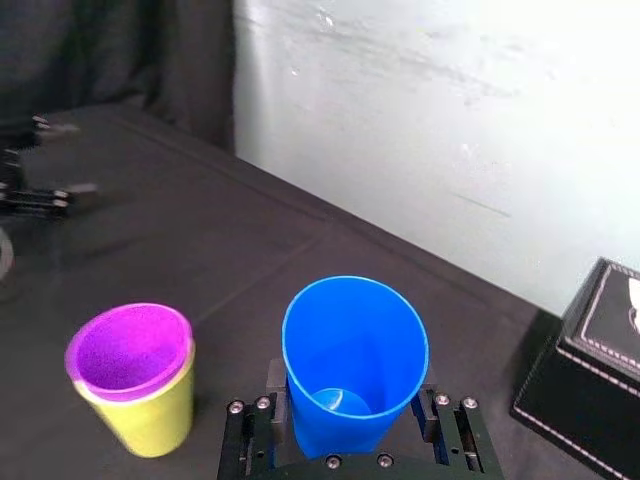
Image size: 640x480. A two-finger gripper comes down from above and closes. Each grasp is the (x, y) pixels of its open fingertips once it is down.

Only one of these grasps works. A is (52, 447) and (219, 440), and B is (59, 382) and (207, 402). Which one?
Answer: B

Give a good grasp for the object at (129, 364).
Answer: [[61, 405], [209, 347]]

